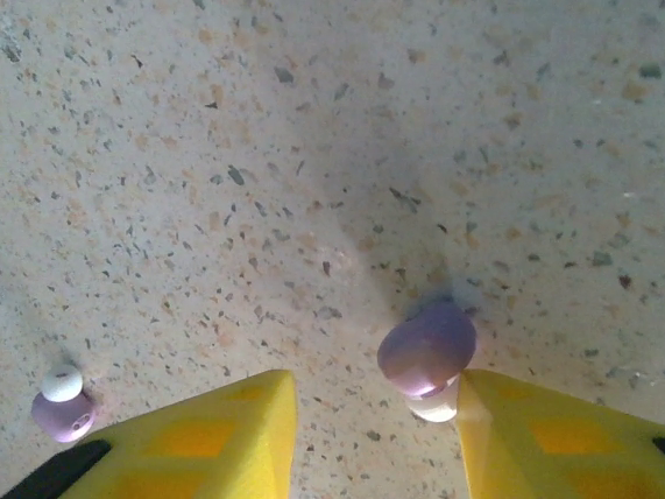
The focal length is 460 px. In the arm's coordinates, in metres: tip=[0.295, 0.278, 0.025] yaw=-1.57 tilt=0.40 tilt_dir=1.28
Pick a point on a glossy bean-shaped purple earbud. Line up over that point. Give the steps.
Glossy bean-shaped purple earbud: pixel (426, 345)
Spot straight below the gripper: (383, 381)
Offset right in the image ≈ 0.009 m
Offset up in the image ≈ 0.011 m
Image right, in the arm's axes = (cos(yaw), sin(yaw)) = (cos(-1.57), sin(-1.57)) = (0.001, -1.000)
Image up, in the arm's axes = (-sin(yaw), cos(yaw)) = (1.000, 0.001)
Move = offset right × image right + offset up × image up = 0.009 × (0.001, -1.000) + 0.011 × (1.000, 0.001) = (0.011, -0.009) m
New position = tip + move = (0.295, 0.278) + (0.011, -0.009) = (0.306, 0.269) m
Distance to move = √(0.011² + (-0.009)²) = 0.014 m
Lined up to begin with (within 0.02 m)? 0.014 < 0.02, so yes
